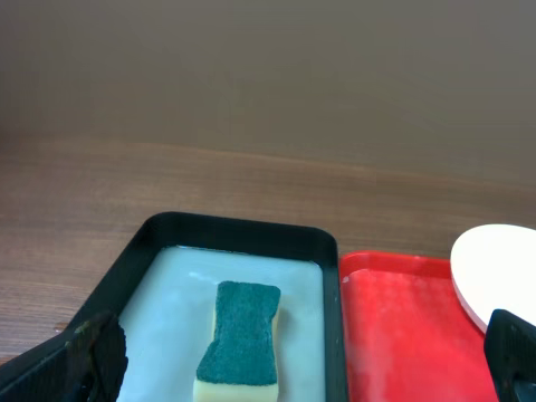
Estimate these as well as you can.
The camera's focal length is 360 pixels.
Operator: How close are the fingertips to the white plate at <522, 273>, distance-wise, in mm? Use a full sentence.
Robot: The distance from the fingertips to the white plate at <522, 273> is 378 millimetres.
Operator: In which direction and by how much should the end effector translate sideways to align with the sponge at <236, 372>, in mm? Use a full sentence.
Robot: For the fingers to line up with the sponge at <236, 372>, the hand should shift 44 millimetres left.
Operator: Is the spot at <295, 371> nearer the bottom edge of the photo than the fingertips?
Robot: Yes.
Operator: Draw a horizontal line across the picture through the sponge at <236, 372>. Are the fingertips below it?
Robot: No.
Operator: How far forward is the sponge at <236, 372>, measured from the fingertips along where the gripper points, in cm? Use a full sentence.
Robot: The forward distance from the fingertips along the approach axis to the sponge at <236, 372> is 9.1 centimetres.
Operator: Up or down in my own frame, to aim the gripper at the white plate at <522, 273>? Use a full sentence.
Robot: To aim directly at the white plate at <522, 273>, the end effector must shift, in its own frame, down.
